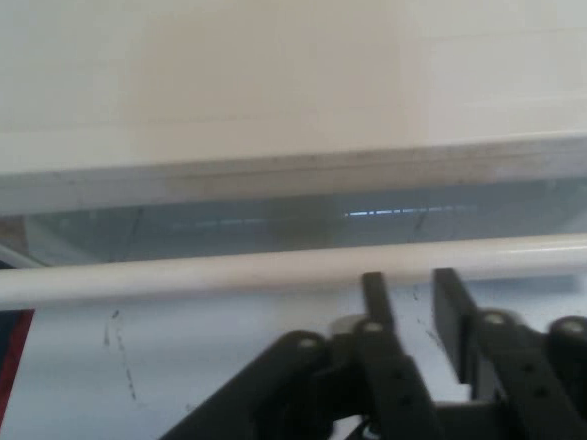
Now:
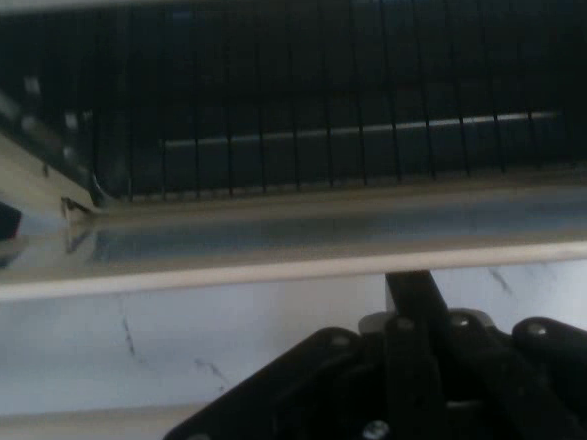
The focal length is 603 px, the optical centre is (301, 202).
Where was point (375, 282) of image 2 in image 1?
hidden
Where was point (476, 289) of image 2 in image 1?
[412, 344]
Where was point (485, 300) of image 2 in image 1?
[419, 353]
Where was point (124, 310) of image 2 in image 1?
[125, 360]
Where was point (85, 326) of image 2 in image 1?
[93, 373]
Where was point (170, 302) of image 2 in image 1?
[163, 353]
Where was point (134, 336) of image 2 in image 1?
[133, 381]
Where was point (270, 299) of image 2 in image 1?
[245, 351]
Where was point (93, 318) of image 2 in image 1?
[99, 366]
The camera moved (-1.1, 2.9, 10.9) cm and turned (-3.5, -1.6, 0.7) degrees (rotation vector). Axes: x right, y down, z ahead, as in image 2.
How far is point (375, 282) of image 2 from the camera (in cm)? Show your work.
Match in image 1: hidden, so can't triangulate
Estimated depth: about 44.2 cm
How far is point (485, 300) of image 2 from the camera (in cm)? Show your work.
Match in image 1: (419, 353)
Lens distortion: small
Corrected for the turn = (419, 353) rotated by (3.5, 1.6, -0.7) degrees = (437, 314)
Disparity in x = 437 - 485 = -48 px
Pixels from centre = 437 - 301 = 136 px
Depth = (focal length * move right - pixels from centre * move ahead) / disparity = (603 * (-1.1) - 136 * 10.9) / (-48) = (-663.3 - 1482.4) / (-48) = -2145.7 / (-48) = 44.7 cm
